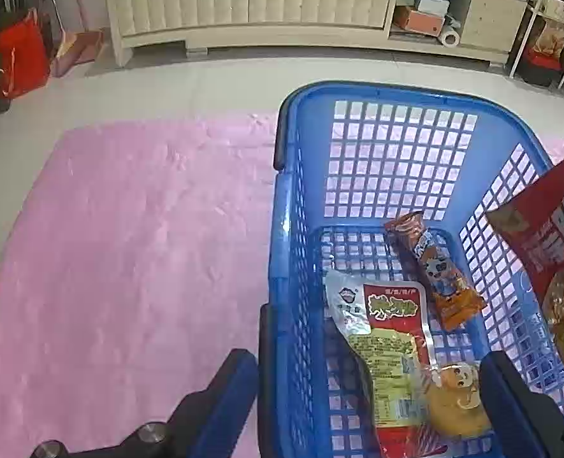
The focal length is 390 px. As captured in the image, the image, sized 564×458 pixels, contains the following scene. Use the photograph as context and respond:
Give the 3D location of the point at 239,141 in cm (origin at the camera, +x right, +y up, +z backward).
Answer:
(-4.9, 9.6, -42.4)

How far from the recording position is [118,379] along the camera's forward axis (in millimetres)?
257

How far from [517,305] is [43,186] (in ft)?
1.583

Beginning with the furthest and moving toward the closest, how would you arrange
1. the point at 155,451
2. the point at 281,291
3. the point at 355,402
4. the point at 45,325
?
the point at 45,325, the point at 355,402, the point at 281,291, the point at 155,451

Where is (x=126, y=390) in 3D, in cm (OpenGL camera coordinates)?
(-11.8, -11.2, -25.2)

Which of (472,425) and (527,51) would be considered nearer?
(472,425)

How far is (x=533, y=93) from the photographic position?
1.392 m

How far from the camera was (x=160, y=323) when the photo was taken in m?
0.287

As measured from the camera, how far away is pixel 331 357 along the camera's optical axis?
26.8 cm

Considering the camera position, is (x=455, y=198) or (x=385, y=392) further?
(x=455, y=198)

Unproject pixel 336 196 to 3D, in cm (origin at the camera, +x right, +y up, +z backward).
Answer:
(4.5, 2.7, -32.6)

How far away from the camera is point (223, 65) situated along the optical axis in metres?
1.411

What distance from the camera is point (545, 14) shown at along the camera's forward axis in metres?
1.184

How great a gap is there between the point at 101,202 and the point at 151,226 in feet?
0.247

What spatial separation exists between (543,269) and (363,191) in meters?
0.189

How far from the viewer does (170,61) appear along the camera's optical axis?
1460mm

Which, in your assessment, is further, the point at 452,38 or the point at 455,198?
the point at 452,38

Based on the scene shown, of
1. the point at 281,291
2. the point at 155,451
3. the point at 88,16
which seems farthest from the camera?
the point at 88,16

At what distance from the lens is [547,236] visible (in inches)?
5.45

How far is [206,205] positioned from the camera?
0.363 m

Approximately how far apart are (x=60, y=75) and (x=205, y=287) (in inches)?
66.74

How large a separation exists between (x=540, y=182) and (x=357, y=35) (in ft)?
4.930

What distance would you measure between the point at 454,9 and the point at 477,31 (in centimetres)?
13.5
